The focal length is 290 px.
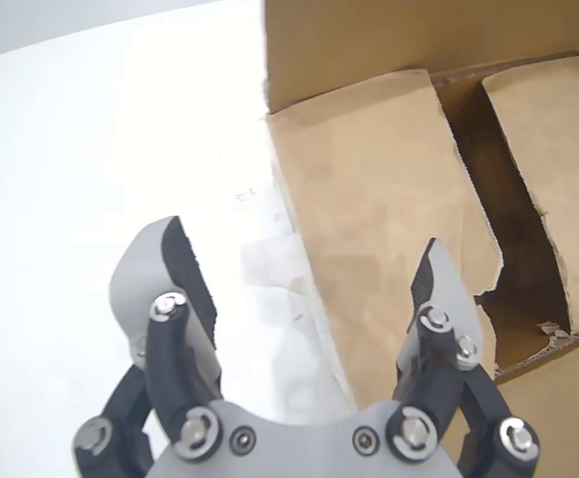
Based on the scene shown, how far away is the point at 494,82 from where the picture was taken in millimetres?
219

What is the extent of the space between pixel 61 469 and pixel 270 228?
0.367 metres

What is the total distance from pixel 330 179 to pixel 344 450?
172 millimetres

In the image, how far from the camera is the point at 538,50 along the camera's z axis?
0.718ft

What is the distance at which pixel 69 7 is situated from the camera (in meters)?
0.513

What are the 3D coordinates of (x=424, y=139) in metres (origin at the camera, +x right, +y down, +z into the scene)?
(0.102, -0.075, 0.211)

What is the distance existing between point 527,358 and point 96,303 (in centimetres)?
43.0

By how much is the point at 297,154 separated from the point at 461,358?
165mm

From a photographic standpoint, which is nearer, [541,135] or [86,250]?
[541,135]

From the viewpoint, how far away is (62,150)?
0.365 m

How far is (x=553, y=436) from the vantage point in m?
0.170

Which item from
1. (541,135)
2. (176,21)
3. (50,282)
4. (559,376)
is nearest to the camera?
(559,376)

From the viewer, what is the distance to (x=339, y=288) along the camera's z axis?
0.196 meters

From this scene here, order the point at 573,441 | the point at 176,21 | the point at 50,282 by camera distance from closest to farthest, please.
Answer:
the point at 573,441, the point at 50,282, the point at 176,21

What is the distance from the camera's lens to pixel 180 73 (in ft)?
1.256

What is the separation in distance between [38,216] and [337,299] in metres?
0.378

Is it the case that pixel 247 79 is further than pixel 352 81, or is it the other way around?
pixel 247 79

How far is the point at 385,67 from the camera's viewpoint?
0.677 ft

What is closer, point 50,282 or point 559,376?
point 559,376

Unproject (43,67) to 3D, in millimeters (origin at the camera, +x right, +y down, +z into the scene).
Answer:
(-328, -226, 378)

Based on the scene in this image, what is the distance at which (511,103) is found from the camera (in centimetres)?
21.6

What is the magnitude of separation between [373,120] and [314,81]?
2.01 inches

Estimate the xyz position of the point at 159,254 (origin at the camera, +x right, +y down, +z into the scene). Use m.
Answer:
(-0.042, 0.005, 0.096)
